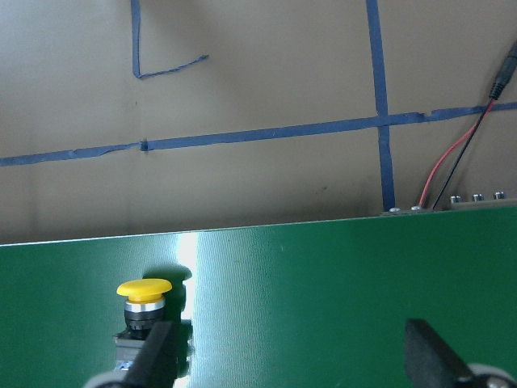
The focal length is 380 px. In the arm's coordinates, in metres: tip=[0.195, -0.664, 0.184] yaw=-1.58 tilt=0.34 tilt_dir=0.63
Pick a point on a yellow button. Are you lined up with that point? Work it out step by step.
Yellow button: pixel (142, 290)
Where the gripper would land: (310, 298)
Offset right in the picture ≈ -0.125 m
Offset up in the picture ≈ 0.006 m
Picture right, in the arm's axes = (cos(yaw), sin(yaw)) = (cos(-1.58), sin(-1.58)) = (-0.009, -1.000)
Picture up, in the arm's axes = (-sin(yaw), cos(yaw)) = (1.000, -0.009)
Move = offset right × picture right + offset up × picture up = -0.125 × (-0.009, -1.000) + 0.006 × (1.000, -0.009) = (0.007, 0.125) m
New position = tip + move = (0.195, -0.664) + (0.007, 0.125) = (0.202, -0.539) m
Distance to move = √(0.007² + 0.125²) = 0.125 m
Lined up (within 0.02 m)? 0.125 ≥ 0.02, so no
